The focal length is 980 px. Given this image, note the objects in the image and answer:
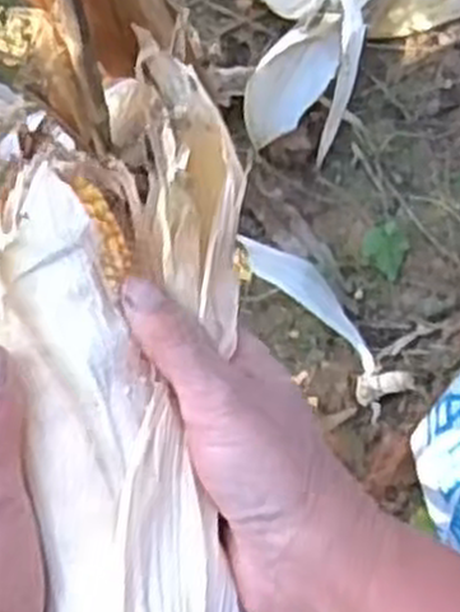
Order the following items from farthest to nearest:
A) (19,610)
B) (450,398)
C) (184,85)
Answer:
(450,398) > (184,85) > (19,610)

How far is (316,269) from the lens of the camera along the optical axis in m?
0.808

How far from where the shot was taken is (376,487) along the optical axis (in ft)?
2.609

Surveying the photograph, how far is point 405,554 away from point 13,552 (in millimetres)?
125

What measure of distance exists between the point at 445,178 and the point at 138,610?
0.622 m

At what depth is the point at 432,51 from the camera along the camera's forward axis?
0.917 meters

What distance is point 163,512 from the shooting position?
1.097ft

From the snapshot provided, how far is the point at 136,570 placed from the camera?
1.071 ft

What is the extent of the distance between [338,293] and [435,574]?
53.0 centimetres

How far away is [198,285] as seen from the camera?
35.8 cm

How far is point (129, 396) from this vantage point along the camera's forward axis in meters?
0.339

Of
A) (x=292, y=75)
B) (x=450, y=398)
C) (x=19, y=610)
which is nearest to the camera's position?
(x=19, y=610)

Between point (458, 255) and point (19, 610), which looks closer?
point (19, 610)

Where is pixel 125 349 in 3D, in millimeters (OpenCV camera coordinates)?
(-36, 15, 342)

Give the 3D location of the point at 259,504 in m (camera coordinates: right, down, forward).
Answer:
(0.009, 0.064, 0.322)

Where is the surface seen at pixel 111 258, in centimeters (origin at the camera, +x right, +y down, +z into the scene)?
(-4.3, -1.7, 35.3)

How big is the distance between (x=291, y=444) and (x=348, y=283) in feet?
1.703

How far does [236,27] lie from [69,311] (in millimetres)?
653

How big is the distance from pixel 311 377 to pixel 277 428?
1.609 feet

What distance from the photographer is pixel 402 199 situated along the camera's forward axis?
866mm

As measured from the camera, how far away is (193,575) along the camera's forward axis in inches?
13.11

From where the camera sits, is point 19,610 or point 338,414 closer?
point 19,610

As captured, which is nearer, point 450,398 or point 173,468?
point 173,468
